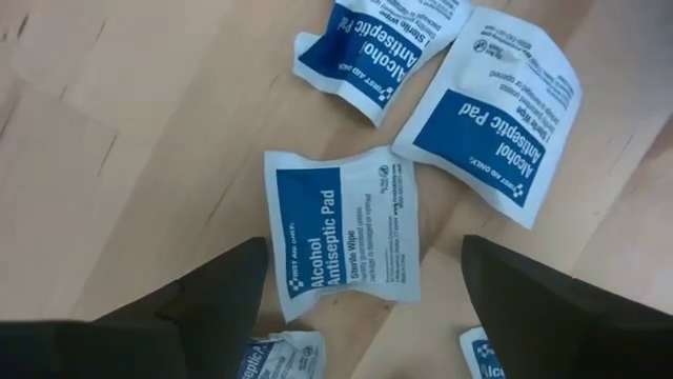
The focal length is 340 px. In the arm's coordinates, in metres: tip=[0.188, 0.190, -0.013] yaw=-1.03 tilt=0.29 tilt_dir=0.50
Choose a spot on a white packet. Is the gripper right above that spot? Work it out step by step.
White packet: pixel (487, 127)
Where the gripper would land: (367, 249)
Offset right in the image: about 0.034 m
Offset up in the image: about 0.037 m
Image right, in the arm's axes = (cos(yaw), sin(yaw)) = (cos(-1.03), sin(-1.03)) = (0.515, -0.857)
Image up, in the arm's axes = (-sin(yaw), cos(yaw)) = (0.857, 0.515)
Move = offset right * image right + offset up * image up = 0.034 * (0.515, -0.857) + 0.037 * (0.857, 0.515) = (0.049, -0.010) m
Target = tip + move = (0.188, 0.190) + (0.049, -0.010) = (0.237, 0.180) m
Length of the move = sqrt(0.049^2 + (-0.010)^2) = 0.050 m
Lined up (within 0.02 m)? 0.050 >= 0.02, so no
